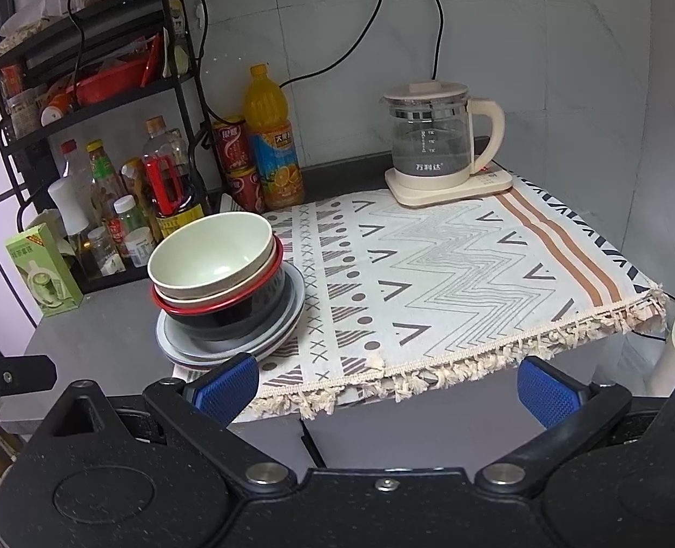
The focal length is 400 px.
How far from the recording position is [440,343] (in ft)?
1.382

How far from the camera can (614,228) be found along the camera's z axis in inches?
40.56

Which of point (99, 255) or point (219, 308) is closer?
point (219, 308)

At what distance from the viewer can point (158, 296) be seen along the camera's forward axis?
0.411 meters

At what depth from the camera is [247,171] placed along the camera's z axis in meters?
0.720

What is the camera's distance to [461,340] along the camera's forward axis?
0.420 m

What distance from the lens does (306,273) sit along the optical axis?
0.568 m

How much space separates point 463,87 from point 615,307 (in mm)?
426

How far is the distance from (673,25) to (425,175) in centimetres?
82.3

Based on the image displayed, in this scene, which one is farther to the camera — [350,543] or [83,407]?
[83,407]

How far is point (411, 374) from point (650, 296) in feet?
1.101

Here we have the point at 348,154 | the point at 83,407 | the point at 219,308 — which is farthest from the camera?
the point at 348,154

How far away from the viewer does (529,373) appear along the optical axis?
0.371 ft

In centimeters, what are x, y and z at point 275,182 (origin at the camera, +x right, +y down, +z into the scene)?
(-11.5, -16.5, 71.7)

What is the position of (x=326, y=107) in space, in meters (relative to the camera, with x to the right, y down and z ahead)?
(-0.026, -0.322, 0.738)

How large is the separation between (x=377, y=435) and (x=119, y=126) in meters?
0.721

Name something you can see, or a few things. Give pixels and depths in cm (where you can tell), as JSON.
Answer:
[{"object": "pale green bowl", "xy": [211, 255], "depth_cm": 48.2}, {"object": "red-rimmed black bowl", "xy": [235, 312], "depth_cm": 40.3}, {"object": "glass kettle", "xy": [437, 142]}]

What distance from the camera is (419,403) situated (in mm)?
483
